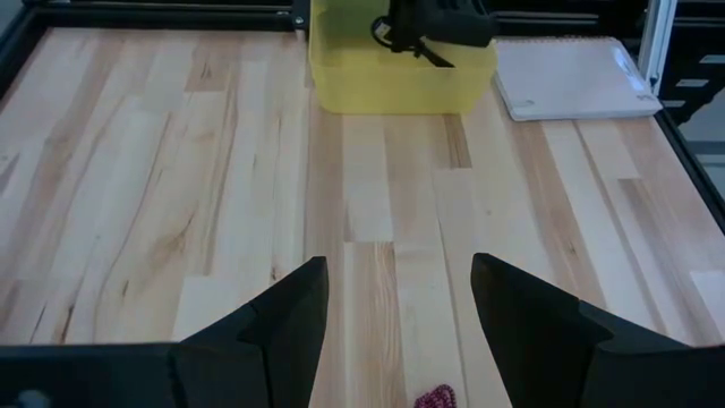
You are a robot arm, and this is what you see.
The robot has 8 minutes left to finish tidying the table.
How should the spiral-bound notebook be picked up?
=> Flat, by its edges, without bending it
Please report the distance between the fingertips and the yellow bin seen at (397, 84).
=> 29.0 cm
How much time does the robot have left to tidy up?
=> 8 minutes
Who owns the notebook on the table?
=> The photo doesn't show that.
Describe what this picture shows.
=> Two black gripper fingers reach over a light wooden tabletop that has a yellow bin, a white spiral-bound notebook and a small dark pink or purple item on it.
